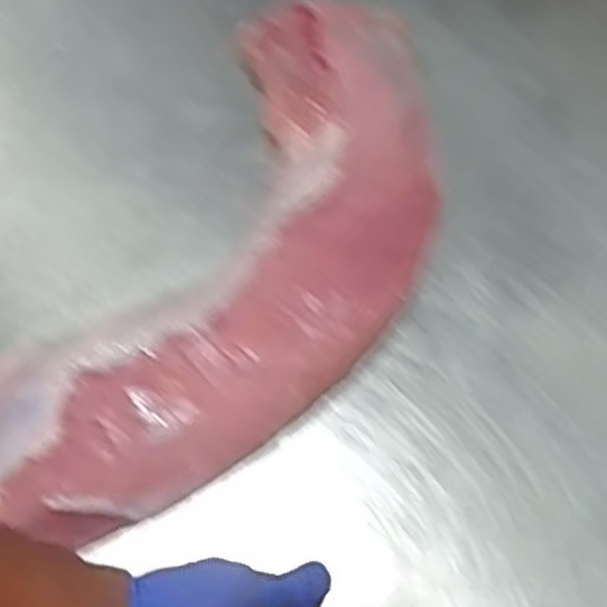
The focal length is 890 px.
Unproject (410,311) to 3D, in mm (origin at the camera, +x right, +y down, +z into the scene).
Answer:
(78, 6, 663)

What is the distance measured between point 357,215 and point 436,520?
8.44 inches

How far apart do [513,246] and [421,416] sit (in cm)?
15.0

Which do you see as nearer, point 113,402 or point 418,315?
point 113,402

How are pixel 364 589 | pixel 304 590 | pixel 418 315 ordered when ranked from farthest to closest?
pixel 418 315
pixel 364 589
pixel 304 590

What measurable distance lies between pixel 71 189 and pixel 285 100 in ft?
0.604

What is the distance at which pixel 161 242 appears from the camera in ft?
2.226

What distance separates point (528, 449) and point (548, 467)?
0.017 m

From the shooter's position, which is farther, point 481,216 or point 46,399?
point 481,216

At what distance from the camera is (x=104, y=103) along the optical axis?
72.9cm

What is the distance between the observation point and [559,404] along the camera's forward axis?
648 millimetres

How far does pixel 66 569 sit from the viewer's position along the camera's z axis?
455mm

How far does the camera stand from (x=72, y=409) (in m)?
0.568

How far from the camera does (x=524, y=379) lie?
25.71 inches

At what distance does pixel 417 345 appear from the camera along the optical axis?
2.153ft

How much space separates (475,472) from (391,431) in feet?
0.205

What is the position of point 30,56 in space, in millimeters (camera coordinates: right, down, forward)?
(-232, -211, 743)

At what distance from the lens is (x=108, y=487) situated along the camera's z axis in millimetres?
559

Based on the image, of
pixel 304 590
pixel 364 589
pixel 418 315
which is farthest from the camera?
pixel 418 315

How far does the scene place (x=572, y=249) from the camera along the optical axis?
69.1 centimetres

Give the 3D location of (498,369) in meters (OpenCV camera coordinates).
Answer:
(0.139, 0.047, 0.655)

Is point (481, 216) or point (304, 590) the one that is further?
point (481, 216)

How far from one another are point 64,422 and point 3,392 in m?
0.058
